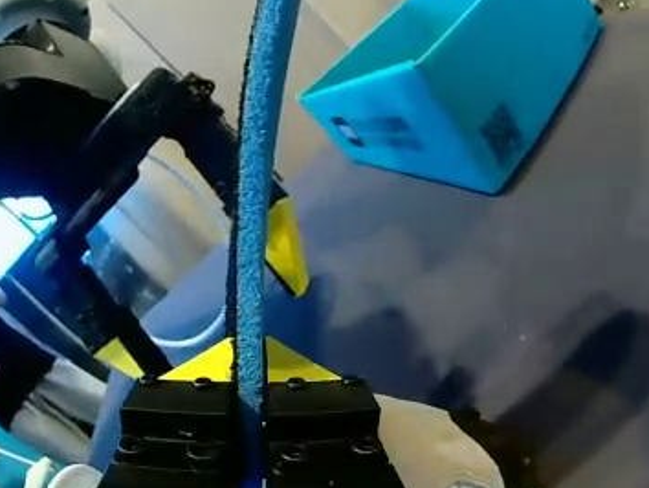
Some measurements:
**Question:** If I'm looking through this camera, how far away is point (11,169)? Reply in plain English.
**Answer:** It's about 117 mm away.

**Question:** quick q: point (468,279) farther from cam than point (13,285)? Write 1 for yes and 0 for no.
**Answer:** 0

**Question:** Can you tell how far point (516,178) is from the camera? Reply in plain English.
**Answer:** 324 mm, roughly.

